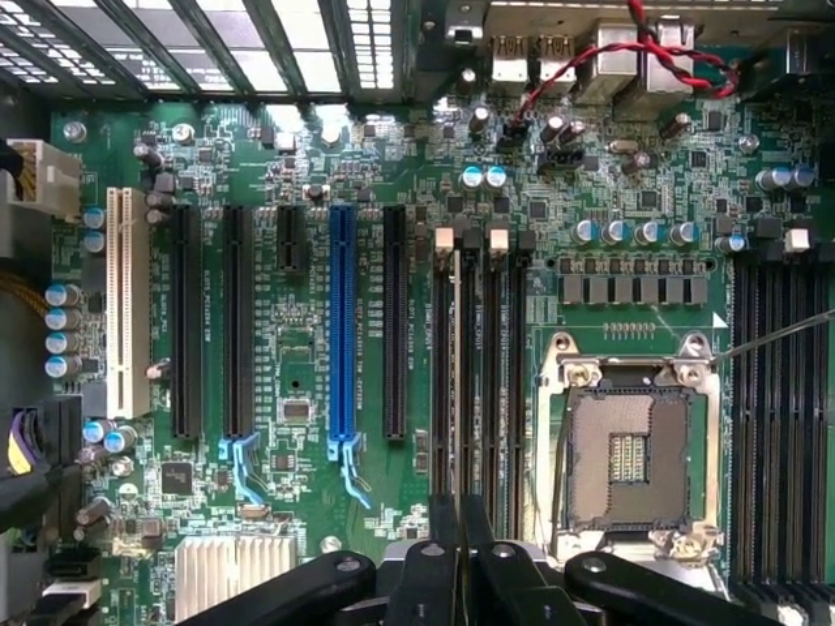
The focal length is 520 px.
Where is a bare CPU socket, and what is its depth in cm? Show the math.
Pixel: (629, 450)
Edges: (628, 390), (628, 530)
Size in pixels = 530 − 390 = 140 px
Actual size ≈ 5.7 cm
Depth = focal length × actual size / size in pixels = 520 × 5.7 / 140 = 21.2 cm
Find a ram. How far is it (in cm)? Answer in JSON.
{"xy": [457, 380], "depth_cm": 20.1}
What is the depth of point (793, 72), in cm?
18.4
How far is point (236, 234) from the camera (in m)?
0.198
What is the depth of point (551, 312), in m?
0.208
